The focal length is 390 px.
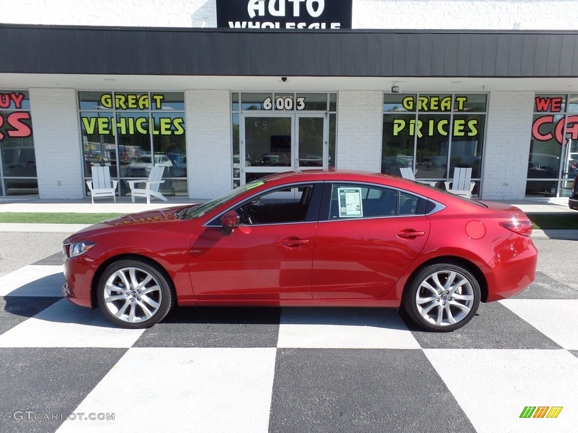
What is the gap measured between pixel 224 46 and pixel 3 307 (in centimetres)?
673

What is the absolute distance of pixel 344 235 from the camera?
3.65m

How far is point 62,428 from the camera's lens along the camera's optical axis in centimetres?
248

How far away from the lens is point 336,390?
288cm

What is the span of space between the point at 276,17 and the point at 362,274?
9.21m

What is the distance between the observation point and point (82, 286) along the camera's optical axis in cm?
373

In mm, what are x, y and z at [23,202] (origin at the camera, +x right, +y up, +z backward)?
(-8087, 439, -12023)

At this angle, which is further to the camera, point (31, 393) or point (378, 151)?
point (378, 151)

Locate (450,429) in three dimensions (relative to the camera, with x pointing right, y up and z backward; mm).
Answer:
(1015, -1346, -2482)

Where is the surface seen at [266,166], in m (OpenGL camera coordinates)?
(-0.71, 1.55, -12.19)

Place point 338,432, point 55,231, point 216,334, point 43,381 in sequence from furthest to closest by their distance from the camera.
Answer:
1. point 55,231
2. point 216,334
3. point 43,381
4. point 338,432

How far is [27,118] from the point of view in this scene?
39.6 ft

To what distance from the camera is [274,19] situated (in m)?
10.6

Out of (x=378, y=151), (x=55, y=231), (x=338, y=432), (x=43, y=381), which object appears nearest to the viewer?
(x=338, y=432)

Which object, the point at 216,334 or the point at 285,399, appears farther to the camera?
the point at 216,334

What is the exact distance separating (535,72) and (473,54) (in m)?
1.46

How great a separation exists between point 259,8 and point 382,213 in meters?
8.93

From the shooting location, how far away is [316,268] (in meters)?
3.66

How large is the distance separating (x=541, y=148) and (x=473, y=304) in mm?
11020

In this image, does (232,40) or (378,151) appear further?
(378,151)

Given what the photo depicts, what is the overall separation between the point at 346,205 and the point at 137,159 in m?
10.4

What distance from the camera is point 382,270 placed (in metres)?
3.66

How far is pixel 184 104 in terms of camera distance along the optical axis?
1200 centimetres
